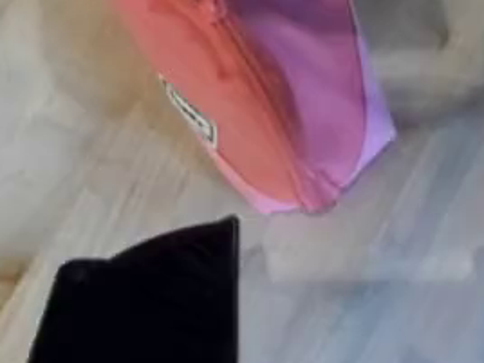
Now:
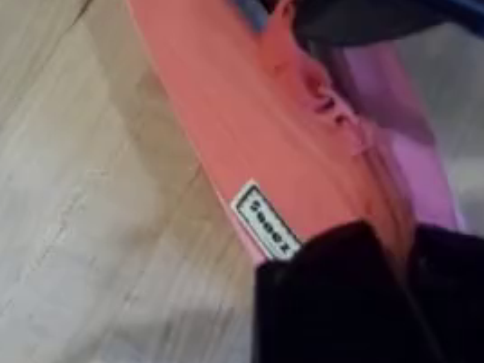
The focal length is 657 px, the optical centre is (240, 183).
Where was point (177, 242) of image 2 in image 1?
[145, 115]
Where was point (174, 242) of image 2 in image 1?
[142, 115]
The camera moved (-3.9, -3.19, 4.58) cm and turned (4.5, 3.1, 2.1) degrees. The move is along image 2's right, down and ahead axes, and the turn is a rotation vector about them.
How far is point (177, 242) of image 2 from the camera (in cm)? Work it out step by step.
Match in image 1: (145, 115)
Lens distortion: small
Without the rotation = (145, 115) rotated by (-4.5, -3.1, -2.1) degrees = (107, 171)
Shift in y = 171 - 242 = -71 px
Pixels from centre = 171 - 183 = -12 px
Depth = (focal length × move down - pixels from centre × move ahead) / shift = (657 × (-3.19) - (-12) × 4.58) / (-71) = (-2095.83 - (-54.96)) / (-71) = -2040.87 / (-71) = 28.7 cm
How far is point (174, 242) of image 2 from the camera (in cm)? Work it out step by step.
Match in image 1: (142, 115)
Lens distortion: small
Without the rotation = (142, 115) rotated by (-4.5, -3.1, -2.1) degrees = (104, 171)
Shift in y = 171 - 242 = -71 px
Pixels from centre = 171 - 183 = -12 px
Depth = (focal length × move down - pixels from centre × move ahead) / shift = (657 × (-3.19) - (-12) × 4.58) / (-71) = (-2095.83 - (-54.96)) / (-71) = -2040.87 / (-71) = 28.7 cm
